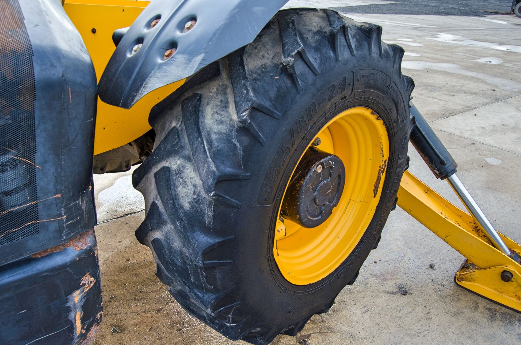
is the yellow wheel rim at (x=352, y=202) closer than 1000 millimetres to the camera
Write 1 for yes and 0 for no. 0
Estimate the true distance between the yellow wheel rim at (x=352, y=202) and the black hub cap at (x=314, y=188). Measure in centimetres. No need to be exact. The distance is about 31 centimetres.
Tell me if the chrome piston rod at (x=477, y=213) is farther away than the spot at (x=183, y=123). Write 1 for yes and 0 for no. 1
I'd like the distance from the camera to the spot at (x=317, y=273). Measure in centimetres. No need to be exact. I'd say 194 centimetres.
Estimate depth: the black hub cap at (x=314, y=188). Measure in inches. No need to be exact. It's roughly 71 inches from the lens.
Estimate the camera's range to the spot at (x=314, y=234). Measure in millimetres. I'd estimate 2075 millimetres.
